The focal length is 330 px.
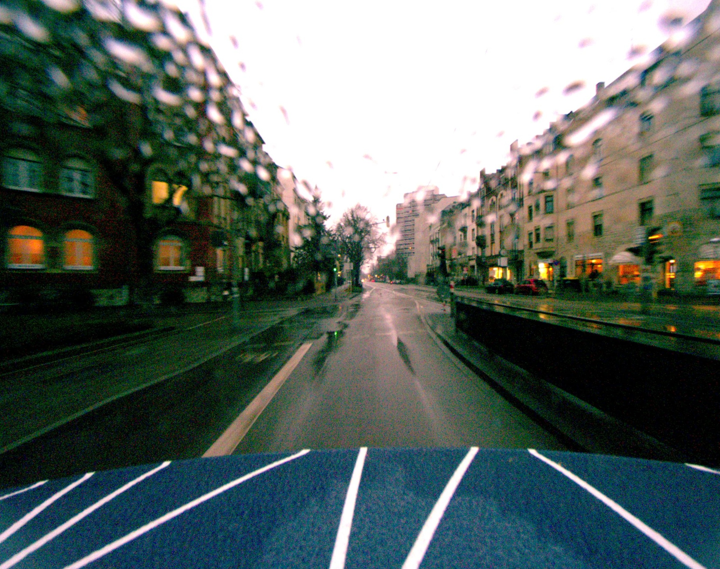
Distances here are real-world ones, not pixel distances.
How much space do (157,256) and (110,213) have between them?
329cm

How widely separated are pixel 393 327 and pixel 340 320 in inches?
117

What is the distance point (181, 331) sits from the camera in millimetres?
11426

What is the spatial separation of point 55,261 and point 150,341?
45.2 ft

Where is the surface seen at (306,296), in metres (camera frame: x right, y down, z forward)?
(-4.04, 0.89, 25.07)

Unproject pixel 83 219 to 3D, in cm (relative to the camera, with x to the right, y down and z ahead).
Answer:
(-1523, -361, 1837)

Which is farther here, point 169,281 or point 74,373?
point 169,281

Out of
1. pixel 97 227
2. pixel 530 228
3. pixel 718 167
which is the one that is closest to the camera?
pixel 97 227

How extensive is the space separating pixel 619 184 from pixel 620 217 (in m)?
2.81

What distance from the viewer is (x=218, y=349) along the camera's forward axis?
853cm

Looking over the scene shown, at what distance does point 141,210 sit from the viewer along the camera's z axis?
55.2 ft

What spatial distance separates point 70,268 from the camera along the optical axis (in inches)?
719

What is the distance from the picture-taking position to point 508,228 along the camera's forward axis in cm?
4775

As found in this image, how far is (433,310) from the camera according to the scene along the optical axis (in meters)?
16.3

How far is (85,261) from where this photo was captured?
1867 cm

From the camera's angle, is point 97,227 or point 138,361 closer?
point 138,361

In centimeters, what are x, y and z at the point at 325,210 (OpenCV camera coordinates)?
(-416, -906, 4015)

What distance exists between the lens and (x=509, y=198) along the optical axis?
4718cm

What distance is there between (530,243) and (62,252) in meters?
44.9

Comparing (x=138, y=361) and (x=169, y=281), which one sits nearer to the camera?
(x=138, y=361)

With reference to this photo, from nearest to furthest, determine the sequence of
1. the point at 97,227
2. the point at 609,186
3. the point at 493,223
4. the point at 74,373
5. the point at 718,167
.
the point at 74,373 → the point at 97,227 → the point at 718,167 → the point at 609,186 → the point at 493,223

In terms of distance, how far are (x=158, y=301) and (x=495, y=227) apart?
4757cm

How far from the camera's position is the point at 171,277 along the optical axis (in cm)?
2057
